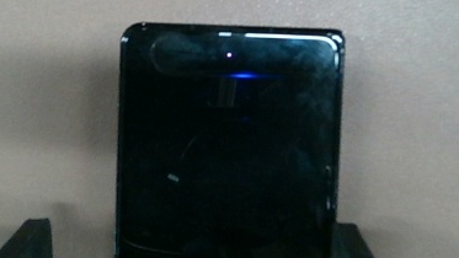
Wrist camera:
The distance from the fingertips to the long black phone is 3.4 centimetres.
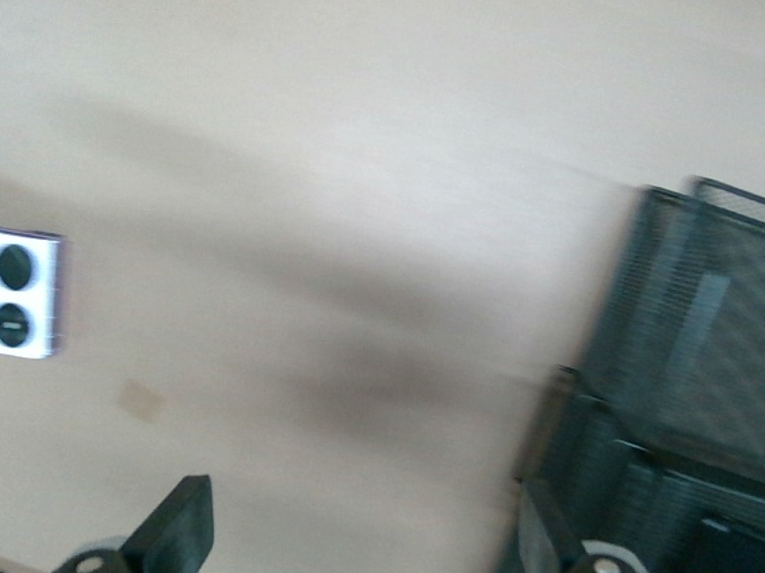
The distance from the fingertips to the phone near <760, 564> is 20.0 centimetres.
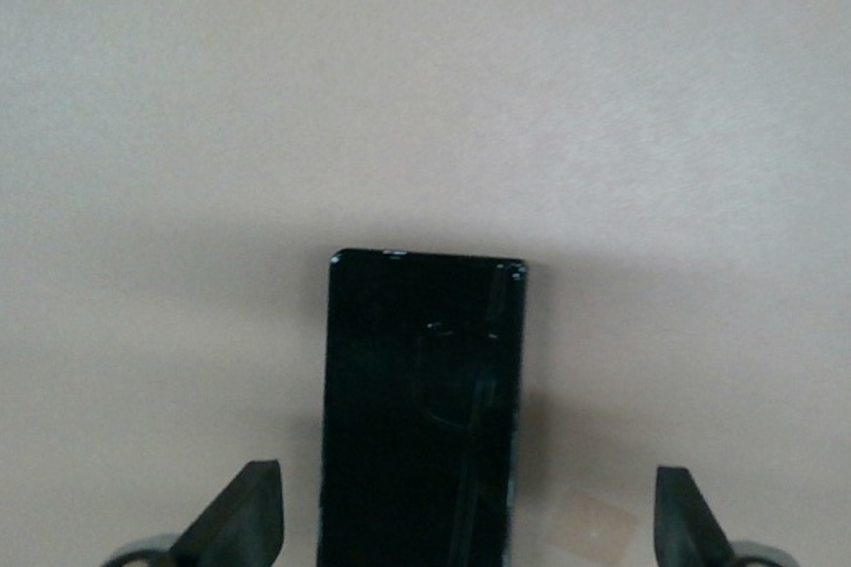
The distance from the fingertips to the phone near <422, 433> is 5.9 centimetres.
